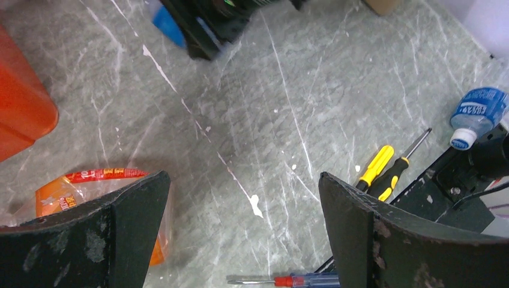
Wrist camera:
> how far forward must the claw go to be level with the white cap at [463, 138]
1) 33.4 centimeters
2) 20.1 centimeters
2)
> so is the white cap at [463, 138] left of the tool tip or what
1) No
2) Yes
1)
